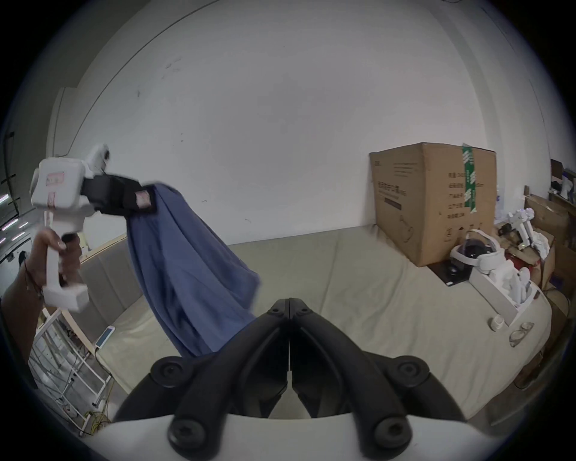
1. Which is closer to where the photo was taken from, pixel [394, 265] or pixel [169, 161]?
pixel [394, 265]
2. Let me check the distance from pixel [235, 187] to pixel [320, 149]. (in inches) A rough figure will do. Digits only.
26
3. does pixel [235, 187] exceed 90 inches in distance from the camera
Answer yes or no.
No.
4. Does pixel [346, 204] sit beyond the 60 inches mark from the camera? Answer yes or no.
No.
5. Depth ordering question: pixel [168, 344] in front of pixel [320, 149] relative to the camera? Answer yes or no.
Yes.
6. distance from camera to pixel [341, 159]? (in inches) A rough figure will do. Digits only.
41
